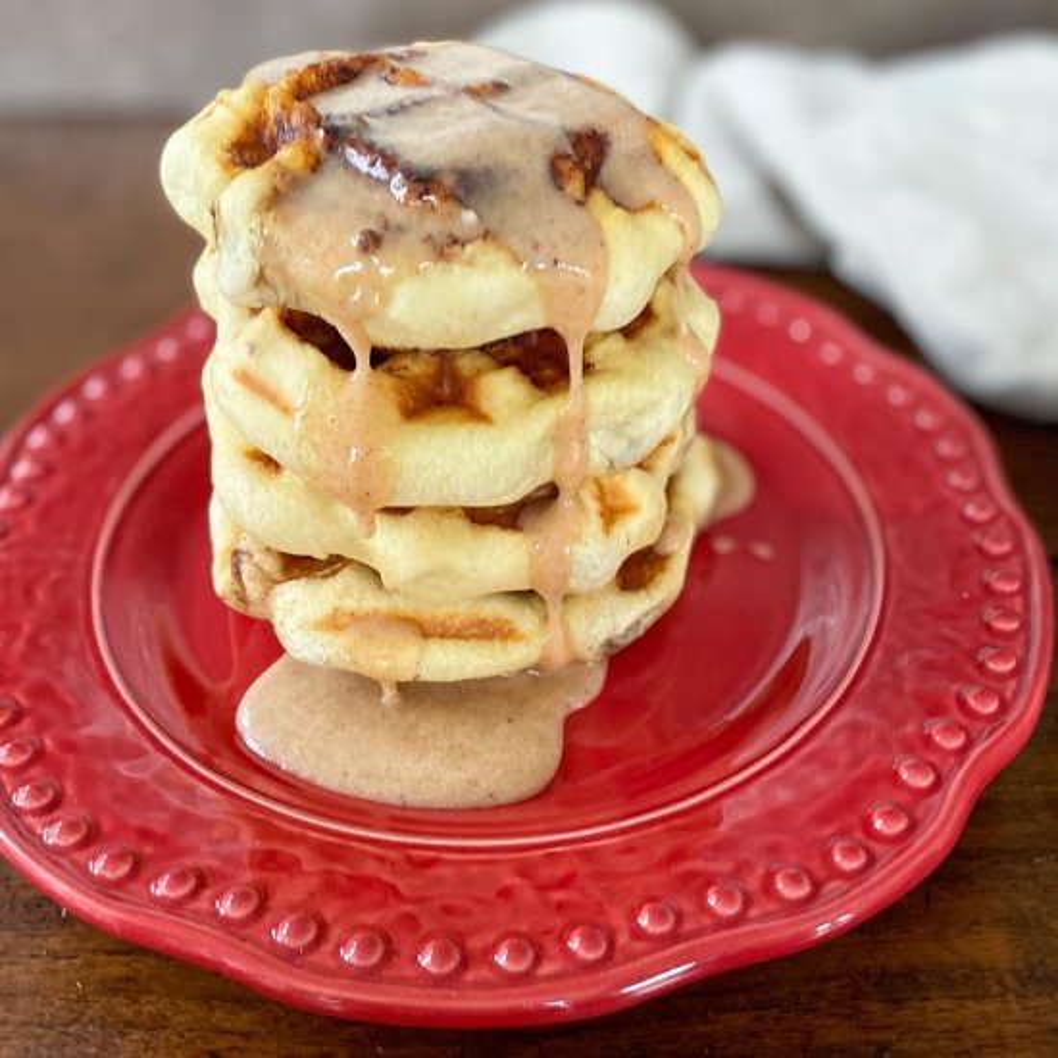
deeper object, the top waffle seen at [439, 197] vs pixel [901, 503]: pixel [901, 503]
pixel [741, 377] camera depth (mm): 511
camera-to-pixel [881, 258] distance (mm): 554
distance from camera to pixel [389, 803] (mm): 404
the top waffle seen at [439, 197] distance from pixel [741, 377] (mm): 156
